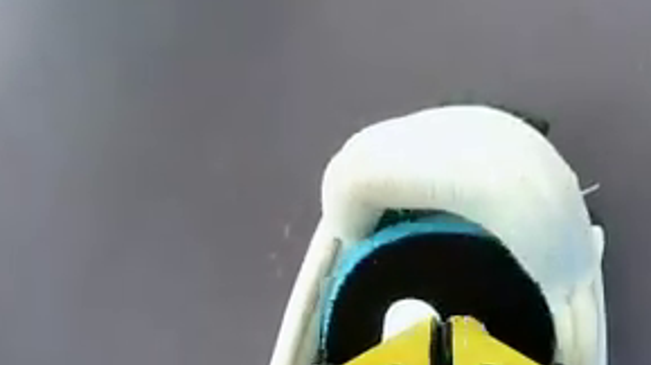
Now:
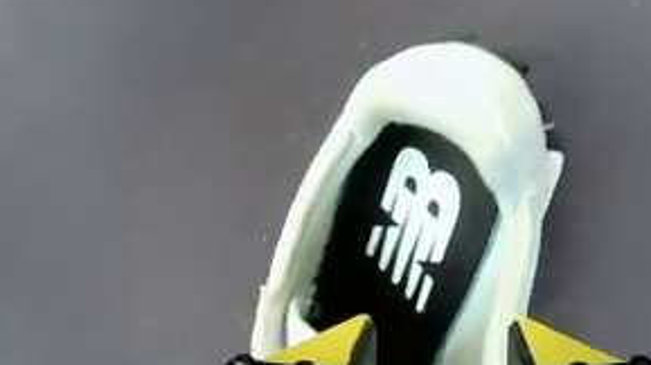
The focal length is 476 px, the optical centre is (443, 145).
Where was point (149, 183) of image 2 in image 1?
[140, 307]
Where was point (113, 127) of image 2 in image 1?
[98, 248]
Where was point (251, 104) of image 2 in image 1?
[238, 212]
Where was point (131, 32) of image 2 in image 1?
[109, 147]
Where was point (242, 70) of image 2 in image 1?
[225, 177]
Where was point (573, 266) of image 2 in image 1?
[627, 340]
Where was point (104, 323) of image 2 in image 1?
out of view
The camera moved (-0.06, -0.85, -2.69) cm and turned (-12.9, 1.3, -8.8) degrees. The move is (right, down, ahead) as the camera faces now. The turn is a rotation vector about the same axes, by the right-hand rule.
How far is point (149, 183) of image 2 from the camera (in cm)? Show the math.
Same point in image 1: (140, 307)
Lens distortion: too large to triangulate
Depth by eye ~ 22.6 cm
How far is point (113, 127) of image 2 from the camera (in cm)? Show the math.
Same point in image 1: (98, 248)
Lens distortion: too large to triangulate
Depth by eye ~ 22.8 cm
